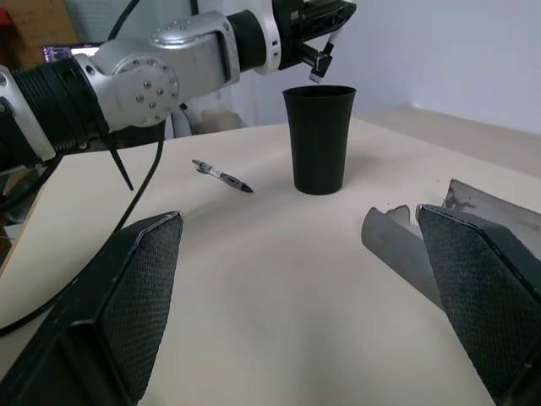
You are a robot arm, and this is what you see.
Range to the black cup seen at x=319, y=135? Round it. The depth is 36 centimetres.
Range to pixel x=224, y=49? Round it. The depth is 26 centimetres.
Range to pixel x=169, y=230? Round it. The depth is 9 centimetres.
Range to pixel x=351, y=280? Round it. The depth is 26 centimetres.
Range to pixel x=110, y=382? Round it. The depth is 6 centimetres.
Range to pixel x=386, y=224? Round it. The depth is 26 centimetres.
